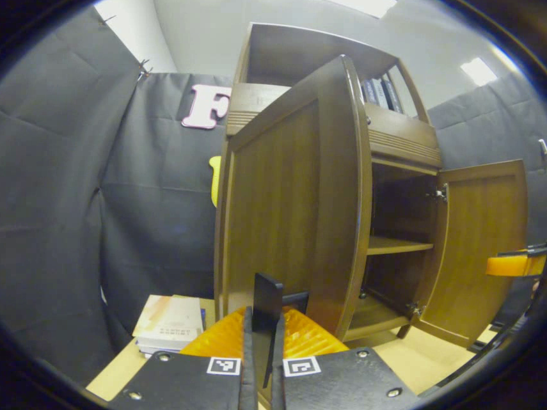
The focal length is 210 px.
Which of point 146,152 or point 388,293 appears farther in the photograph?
point 146,152

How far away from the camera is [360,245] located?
0.11 meters

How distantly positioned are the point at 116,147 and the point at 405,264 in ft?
4.38

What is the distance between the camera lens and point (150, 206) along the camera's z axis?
0.79m

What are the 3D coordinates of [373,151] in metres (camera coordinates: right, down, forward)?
(0.238, -0.143, 0.428)

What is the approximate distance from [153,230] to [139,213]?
0.352 ft

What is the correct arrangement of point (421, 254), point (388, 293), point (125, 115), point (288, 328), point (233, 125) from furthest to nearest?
point (125, 115)
point (388, 293)
point (421, 254)
point (233, 125)
point (288, 328)

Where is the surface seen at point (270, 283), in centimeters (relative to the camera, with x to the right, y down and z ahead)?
(-0.1, 5.0, 10.8)

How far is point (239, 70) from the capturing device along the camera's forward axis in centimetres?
42.8

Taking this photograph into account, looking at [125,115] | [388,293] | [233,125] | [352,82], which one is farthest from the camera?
[125,115]

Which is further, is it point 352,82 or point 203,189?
point 203,189

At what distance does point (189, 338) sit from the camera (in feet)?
1.19

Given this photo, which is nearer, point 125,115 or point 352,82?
point 352,82

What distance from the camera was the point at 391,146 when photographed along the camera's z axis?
433mm

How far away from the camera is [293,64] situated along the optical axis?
72.1cm

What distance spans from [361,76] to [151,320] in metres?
1.30

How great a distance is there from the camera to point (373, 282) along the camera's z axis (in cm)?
74.0

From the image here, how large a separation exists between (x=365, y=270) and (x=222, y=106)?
1.19m

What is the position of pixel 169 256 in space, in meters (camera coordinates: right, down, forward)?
(-0.460, 0.266, 0.803)

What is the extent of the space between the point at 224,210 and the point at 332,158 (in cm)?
26.1

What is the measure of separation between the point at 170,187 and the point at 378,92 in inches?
38.75

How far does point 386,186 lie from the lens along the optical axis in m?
0.73

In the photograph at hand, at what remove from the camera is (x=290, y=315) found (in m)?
0.11
